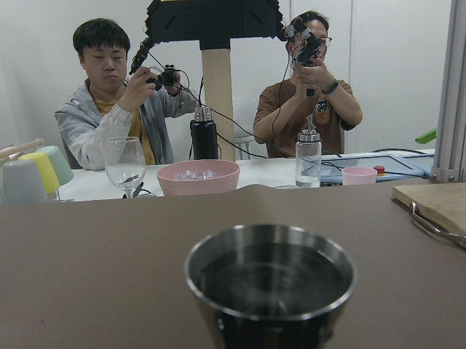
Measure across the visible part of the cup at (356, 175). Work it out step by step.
True size ≈ 7.2 cm
Edges: (342, 176), (376, 174)
Apparent size = √((376 - 342)² + (176 - 174)²) = 34 px
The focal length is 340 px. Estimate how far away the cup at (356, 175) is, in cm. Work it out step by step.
Depth = focal length × true size / apparent size = 340 × 7.2 / 34 = 72.0 cm
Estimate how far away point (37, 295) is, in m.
0.325
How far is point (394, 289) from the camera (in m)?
0.308
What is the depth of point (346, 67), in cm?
239.9
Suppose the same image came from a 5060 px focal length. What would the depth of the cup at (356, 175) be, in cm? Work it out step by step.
Depth = focal length × true size / apparent size = 5060 × 7.2 / 34 = 1071.5 cm
